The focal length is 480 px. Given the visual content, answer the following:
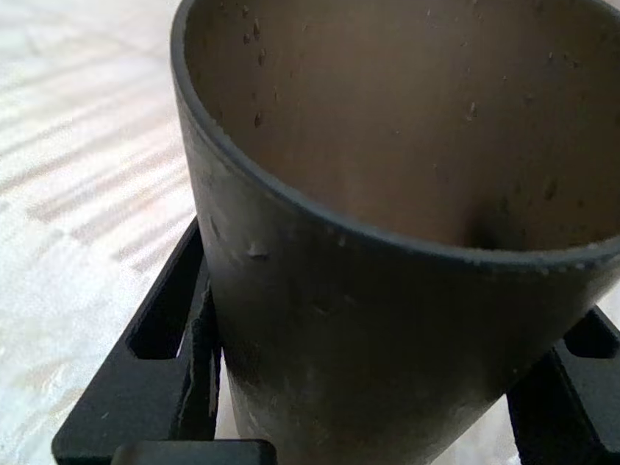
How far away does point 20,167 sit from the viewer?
21.8 centimetres

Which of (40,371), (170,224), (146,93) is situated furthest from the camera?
(146,93)

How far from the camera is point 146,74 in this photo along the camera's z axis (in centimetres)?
30.0

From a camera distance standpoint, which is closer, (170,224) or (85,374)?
(85,374)

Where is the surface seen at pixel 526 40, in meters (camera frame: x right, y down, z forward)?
(0.043, -0.038, 0.096)

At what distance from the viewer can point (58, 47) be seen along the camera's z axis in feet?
1.013

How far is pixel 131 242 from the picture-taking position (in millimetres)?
196

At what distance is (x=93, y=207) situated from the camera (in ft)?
0.678

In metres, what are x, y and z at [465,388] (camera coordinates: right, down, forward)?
(0.024, 0.024, 0.072)

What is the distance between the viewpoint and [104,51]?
314 mm

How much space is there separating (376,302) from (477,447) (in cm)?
12.6

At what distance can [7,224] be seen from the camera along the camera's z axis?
192mm

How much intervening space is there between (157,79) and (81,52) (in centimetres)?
5.7

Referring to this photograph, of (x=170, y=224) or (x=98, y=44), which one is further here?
(x=98, y=44)

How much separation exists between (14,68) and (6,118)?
0.057m

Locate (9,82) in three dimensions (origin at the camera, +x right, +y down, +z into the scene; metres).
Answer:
(-0.169, -0.085, 0.270)

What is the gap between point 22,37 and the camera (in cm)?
31.1

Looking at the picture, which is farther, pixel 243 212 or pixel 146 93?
pixel 146 93

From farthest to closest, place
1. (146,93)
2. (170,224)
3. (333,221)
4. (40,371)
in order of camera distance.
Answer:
(146,93)
(170,224)
(40,371)
(333,221)

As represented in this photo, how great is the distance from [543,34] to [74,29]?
33.2 cm

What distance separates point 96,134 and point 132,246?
0.085 metres

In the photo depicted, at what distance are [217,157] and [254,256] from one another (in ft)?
0.046

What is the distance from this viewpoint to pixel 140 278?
183 millimetres
